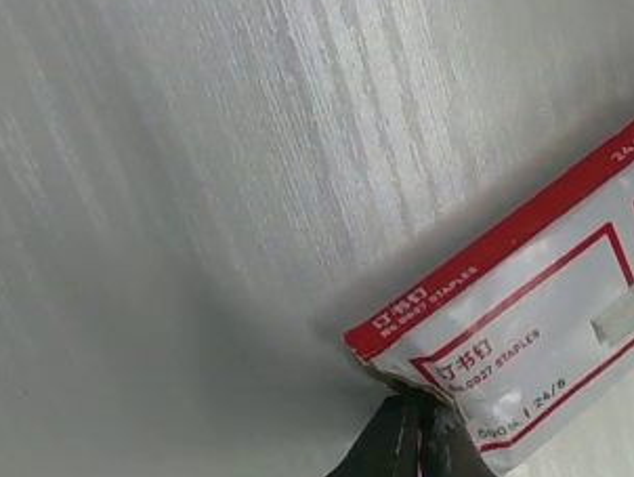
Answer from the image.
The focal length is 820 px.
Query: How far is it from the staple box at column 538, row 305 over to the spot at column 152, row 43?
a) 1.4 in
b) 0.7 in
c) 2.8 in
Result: c) 2.8 in
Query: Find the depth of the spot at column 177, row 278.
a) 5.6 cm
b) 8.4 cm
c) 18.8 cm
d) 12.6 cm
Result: d) 12.6 cm
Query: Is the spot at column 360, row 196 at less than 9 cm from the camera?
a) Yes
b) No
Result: b) No
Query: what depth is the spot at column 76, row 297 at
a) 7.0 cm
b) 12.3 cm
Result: b) 12.3 cm
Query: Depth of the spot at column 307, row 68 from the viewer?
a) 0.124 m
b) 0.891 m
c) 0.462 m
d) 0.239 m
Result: a) 0.124 m
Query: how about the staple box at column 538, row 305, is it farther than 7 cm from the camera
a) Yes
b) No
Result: a) Yes
